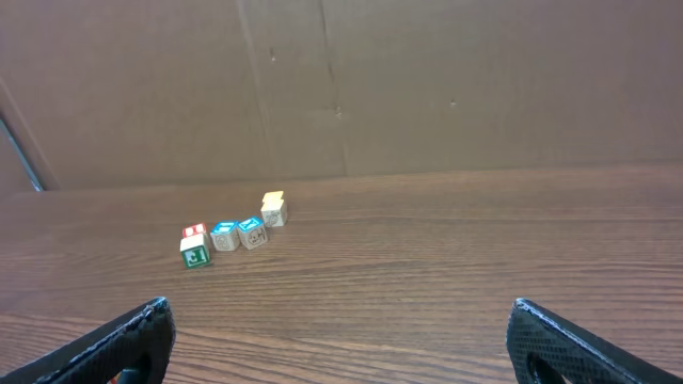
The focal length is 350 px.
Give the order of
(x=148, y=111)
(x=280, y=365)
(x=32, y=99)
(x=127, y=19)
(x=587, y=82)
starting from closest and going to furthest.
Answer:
(x=280, y=365) < (x=587, y=82) < (x=127, y=19) < (x=148, y=111) < (x=32, y=99)

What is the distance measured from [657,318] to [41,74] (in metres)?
1.072

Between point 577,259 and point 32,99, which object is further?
point 32,99

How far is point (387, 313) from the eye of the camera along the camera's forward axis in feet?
1.104

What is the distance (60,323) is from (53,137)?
2.028 feet

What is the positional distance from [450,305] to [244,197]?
0.426m

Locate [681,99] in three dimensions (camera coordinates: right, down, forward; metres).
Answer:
(0.476, -0.126, 0.477)

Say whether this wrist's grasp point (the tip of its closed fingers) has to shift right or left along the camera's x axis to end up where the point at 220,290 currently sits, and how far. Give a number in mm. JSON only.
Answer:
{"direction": "left", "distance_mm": 139}

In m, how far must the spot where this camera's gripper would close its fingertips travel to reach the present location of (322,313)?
0.272

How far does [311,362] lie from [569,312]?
0.234 meters

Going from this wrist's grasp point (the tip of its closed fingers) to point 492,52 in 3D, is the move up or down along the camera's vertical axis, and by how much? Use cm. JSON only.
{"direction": "up", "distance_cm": 23.8}

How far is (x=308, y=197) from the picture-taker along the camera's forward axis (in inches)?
23.47

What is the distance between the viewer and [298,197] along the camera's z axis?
1.978ft

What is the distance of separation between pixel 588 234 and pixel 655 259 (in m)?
0.063

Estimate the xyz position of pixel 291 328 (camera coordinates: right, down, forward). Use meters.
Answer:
(-0.046, 0.134, 0.338)

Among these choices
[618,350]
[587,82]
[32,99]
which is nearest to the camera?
[618,350]

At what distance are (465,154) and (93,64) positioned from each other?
29.16 inches

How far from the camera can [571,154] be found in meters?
0.543

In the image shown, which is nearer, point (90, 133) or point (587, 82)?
point (587, 82)

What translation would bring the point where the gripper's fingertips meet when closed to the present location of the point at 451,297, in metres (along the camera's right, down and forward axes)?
(0.113, 0.071, 0.248)

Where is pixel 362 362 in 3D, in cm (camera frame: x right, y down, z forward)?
(2.0, 14.5, 29.2)

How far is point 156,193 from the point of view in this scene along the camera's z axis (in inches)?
28.51

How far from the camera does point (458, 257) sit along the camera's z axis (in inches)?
15.53

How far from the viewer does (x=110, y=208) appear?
0.688 meters

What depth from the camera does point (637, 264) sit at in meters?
0.344

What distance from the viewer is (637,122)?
1.644 feet

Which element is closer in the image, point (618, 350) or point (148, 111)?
point (618, 350)
